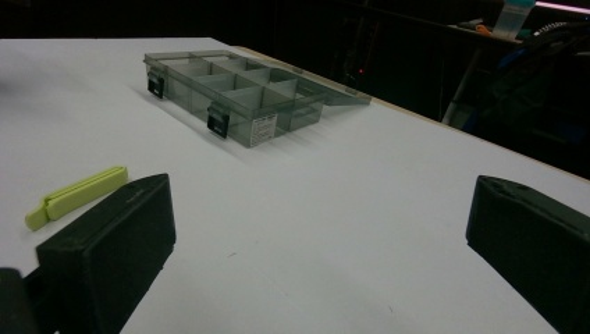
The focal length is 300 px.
Hey, how wide's the clip? Roughly is fine. Reply in plain English. -> That'd be about 14 mm.
